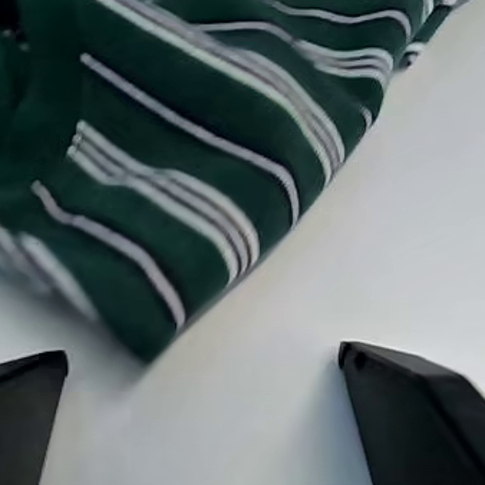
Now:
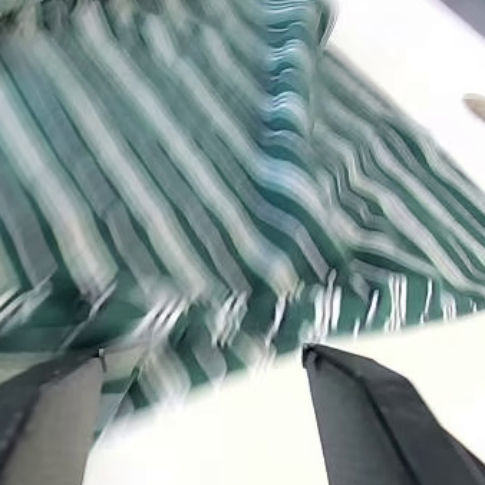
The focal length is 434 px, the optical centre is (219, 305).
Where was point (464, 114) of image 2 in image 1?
out of view
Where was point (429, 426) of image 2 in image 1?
on the gripper
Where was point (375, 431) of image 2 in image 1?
on the gripper
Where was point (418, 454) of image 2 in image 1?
on the gripper
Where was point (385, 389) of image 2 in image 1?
on the gripper
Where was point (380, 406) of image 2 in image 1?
on the gripper
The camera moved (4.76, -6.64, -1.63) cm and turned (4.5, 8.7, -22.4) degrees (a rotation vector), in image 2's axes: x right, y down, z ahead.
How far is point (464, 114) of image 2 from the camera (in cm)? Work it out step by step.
Match in image 1: out of view, so can't triangulate
Depth by eye ≈ 35.9 cm
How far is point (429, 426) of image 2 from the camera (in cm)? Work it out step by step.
Match in image 1: it moves with the camera, so can't triangulate
Depth by eye ≈ 6.6 cm
